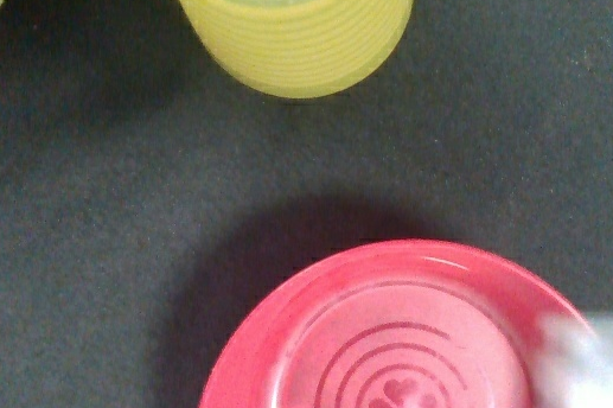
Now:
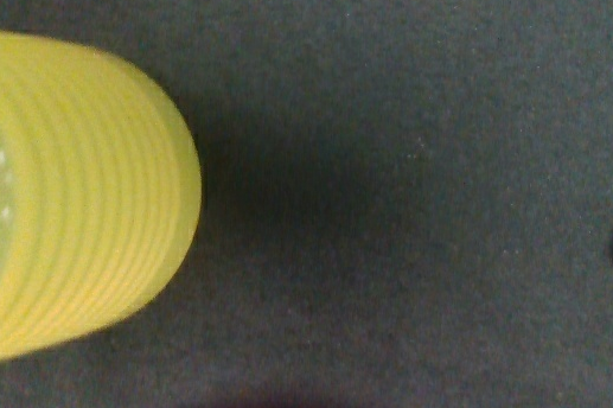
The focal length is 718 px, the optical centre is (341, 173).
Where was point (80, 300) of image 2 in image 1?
[346, 34]
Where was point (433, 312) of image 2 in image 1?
[542, 183]
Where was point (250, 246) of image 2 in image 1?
[426, 79]
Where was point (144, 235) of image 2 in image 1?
[387, 18]
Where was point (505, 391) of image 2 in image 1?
[572, 262]
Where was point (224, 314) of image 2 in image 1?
[386, 121]
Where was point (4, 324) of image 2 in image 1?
[328, 8]
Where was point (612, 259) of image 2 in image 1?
out of view
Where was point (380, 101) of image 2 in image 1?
[568, 10]
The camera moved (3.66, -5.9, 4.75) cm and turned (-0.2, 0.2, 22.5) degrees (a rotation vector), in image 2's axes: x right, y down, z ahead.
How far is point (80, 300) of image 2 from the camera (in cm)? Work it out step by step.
Match in image 1: (346, 34)
Lens distortion: small
Corrected for the turn = (346, 34) rotated by (0.2, -0.2, -22.5) degrees = (289, 41)
Shift in y = 41 - 300 = -259 px
Pixels from centre = 41 - 173 = -132 px
Depth = (focal length × move down - pixels from centre × move ahead) / shift = (718 × (-5.9) - (-132) × 4.75) / (-259) = (-4236.2 - (-627)) / (-259) = -3609.2 / (-259) = 13.9 cm
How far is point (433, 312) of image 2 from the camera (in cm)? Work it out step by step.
Match in image 1: (542, 183)
Lens distortion: small
Corrected for the turn = (542, 183) rotated by (0.2, -0.2, -22.5) degrees = (527, 103)
Shift in y = 103 - 312 = -209 px
Pixels from centre = 103 - 173 = -70 px
Depth = (focal length × move down - pixels from centre × move ahead) / shift = (718 × (-5.9) - (-70) × 4.75) / (-209) = (-4236.2 - (-332.5)) / (-209) = -3903.7 / (-209) = 18.7 cm
